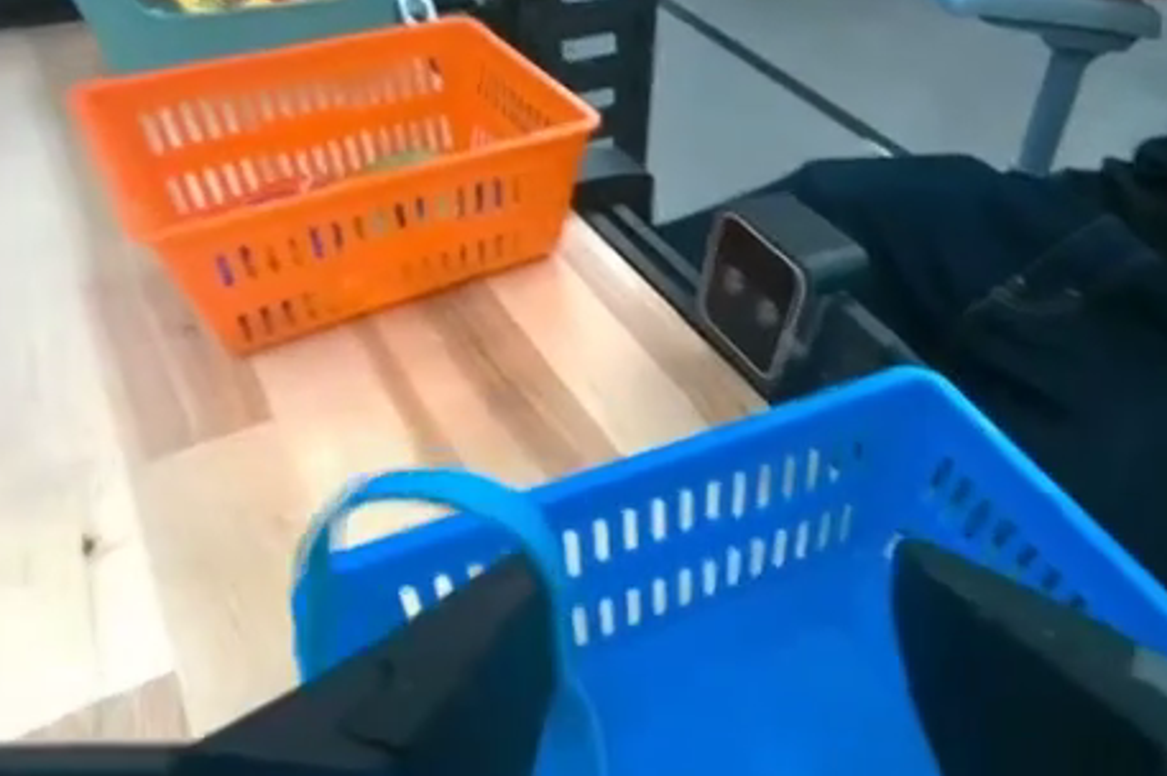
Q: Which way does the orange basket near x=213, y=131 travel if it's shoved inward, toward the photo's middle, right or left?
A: Right.
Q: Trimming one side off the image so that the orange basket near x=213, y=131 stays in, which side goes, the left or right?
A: Right.
